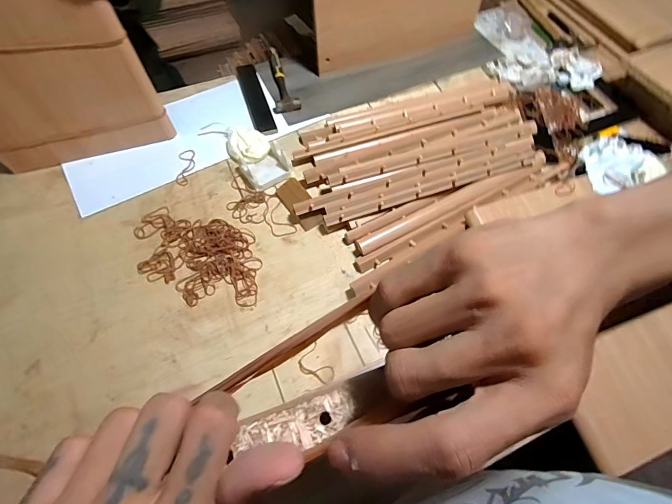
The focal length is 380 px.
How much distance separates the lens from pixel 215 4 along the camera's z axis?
85.76 inches

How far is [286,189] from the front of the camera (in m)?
0.980

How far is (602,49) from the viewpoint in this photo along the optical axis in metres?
1.277

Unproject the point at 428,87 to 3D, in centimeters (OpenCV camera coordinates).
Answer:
(29.9, -52.9, 119.4)

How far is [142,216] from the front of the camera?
3.150 ft

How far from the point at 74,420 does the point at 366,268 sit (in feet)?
2.042

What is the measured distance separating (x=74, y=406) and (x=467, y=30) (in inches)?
58.40

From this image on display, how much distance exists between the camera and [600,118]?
1152 millimetres

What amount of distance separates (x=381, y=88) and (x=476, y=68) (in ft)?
1.075

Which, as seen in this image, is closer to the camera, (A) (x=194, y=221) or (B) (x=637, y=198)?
(B) (x=637, y=198)

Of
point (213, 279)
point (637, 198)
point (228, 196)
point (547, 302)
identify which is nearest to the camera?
point (547, 302)

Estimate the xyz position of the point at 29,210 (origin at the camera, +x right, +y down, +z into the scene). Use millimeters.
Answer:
(-739, -101, 989)

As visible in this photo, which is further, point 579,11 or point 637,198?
point 579,11

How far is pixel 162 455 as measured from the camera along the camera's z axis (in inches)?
6.10

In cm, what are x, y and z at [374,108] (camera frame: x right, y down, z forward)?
(12.0, -43.2, 113.3)

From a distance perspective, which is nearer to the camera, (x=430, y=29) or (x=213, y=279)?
(x=213, y=279)

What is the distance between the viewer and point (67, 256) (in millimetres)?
919

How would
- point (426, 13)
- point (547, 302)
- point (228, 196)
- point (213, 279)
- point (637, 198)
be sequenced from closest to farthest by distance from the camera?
point (547, 302), point (637, 198), point (213, 279), point (228, 196), point (426, 13)

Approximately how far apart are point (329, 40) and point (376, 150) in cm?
39.0

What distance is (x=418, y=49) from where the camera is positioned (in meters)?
1.228

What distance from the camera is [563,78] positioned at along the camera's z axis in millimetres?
1163

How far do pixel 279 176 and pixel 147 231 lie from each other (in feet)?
1.118

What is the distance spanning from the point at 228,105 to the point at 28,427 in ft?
2.876
